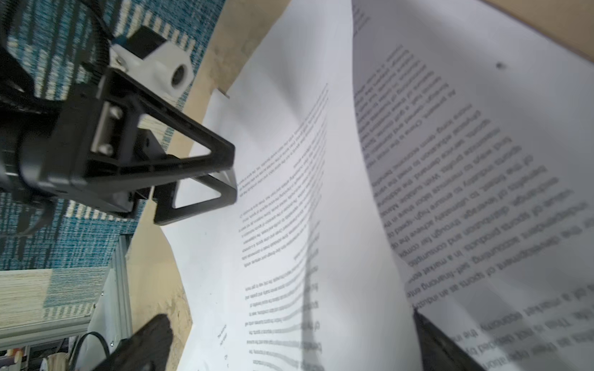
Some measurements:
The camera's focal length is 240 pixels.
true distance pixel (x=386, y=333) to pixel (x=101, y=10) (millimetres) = 483
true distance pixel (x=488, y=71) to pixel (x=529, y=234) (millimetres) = 72
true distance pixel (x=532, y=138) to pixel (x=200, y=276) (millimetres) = 292
